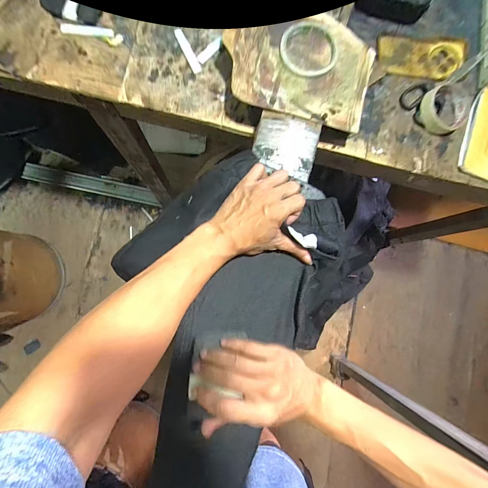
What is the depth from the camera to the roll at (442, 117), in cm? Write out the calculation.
Opposite edges: (417, 123), (456, 84)
Actual size parallel to the image plane ≈ 9.8 cm
Apparent size = √((456 - 417)² + (123 - 84)²) = 55 px
Focal length ≈ 290 px
Distance from the camera = focal length · actual size / apparent size = 290 · 9.8 / 55 = 51.7 cm
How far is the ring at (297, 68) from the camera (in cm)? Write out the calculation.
Opposite edges: (279, 49), (337, 49)
Actual size parallel to the image plane ≈ 9.0 cm
Apparent size = 337 - 279 = 58 px
Distance from the camera = focal length · actual size / apparent size = 290 · 9.0 / 58 = 45.0 cm
